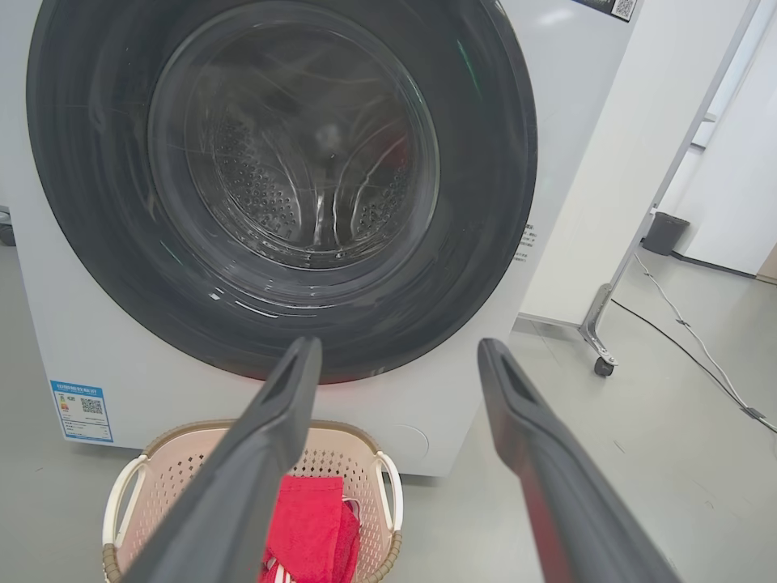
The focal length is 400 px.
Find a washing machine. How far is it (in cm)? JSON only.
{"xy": [292, 160], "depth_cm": 43.2}
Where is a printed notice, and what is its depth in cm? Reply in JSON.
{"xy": [79, 399], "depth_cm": 51.4}
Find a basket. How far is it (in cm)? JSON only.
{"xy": [342, 452], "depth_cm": 50.6}
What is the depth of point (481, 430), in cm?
80.1
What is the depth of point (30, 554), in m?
0.387
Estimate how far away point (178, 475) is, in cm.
46.2
